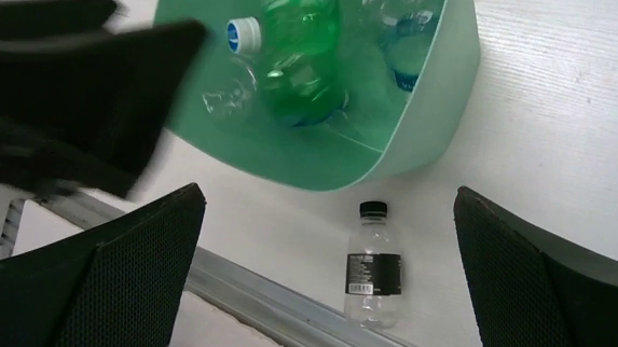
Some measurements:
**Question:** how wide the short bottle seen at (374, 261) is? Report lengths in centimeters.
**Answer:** 5.9

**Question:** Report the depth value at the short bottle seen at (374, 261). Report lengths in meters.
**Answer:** 0.449

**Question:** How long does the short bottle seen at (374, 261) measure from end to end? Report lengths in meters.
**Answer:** 0.134

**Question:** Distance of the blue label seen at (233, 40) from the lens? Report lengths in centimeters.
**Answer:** 34.7

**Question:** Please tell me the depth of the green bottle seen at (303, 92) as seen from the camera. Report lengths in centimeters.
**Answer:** 31.3

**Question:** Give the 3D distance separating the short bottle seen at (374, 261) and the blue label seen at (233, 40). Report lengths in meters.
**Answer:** 0.263

